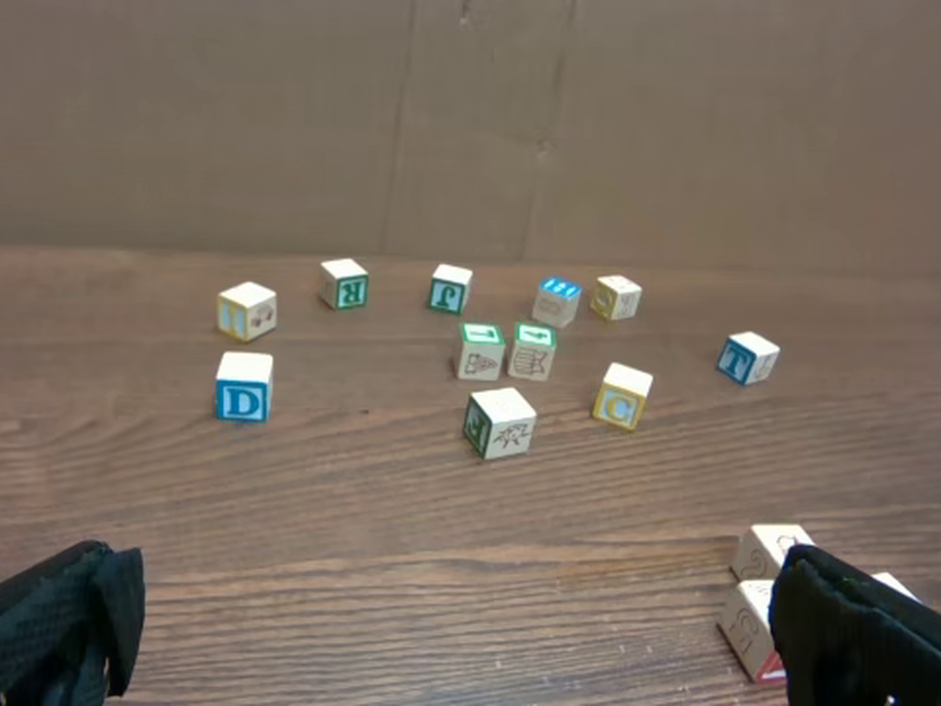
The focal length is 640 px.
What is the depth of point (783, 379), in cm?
52.9
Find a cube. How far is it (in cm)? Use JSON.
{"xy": [246, 302], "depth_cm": 44.7}
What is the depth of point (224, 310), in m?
0.458
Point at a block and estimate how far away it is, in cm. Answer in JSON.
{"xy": [498, 428], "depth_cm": 37.3}
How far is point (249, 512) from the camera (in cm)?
32.1
